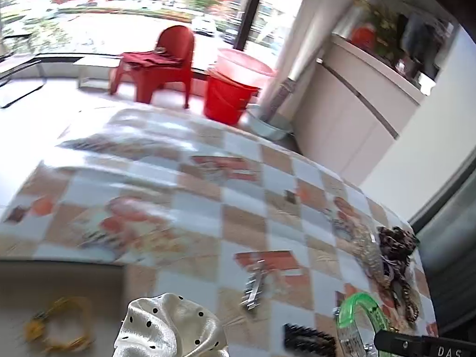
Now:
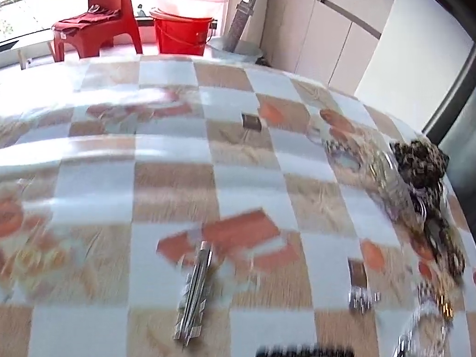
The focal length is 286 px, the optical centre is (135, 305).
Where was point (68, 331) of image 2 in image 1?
[181, 289]
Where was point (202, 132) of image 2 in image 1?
[261, 196]
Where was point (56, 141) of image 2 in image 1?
[169, 171]
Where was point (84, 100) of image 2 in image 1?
[187, 148]
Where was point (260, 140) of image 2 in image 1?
[294, 210]
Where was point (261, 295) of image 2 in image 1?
[287, 297]
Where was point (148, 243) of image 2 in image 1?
[229, 253]
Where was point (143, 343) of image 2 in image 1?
[225, 306]
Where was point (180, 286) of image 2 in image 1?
[246, 280]
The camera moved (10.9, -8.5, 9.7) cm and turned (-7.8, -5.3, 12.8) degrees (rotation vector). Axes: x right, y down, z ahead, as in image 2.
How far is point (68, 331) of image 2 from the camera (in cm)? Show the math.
Match in image 1: (181, 289)
Lens distortion: small
With the camera's turn undone = (181, 289) rotated by (7.8, 5.3, -12.8) degrees = (200, 236)
Disparity in x = 200 - 68 = 132 px
Pixels from centre = 200 - 135 = 65 px
Depth = (focal length × move right - pixels from centre × move ahead) / disparity = (286 × 10.9 - 65 × 9.7) / 132 = (3117.4 - 630.5) / 132 = 2486.9 / 132 = 18.8 cm
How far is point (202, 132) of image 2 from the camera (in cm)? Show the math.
Match in image 1: (261, 196)
Lens distortion: too large to triangulate
Depth by eye ≈ 22.8 cm
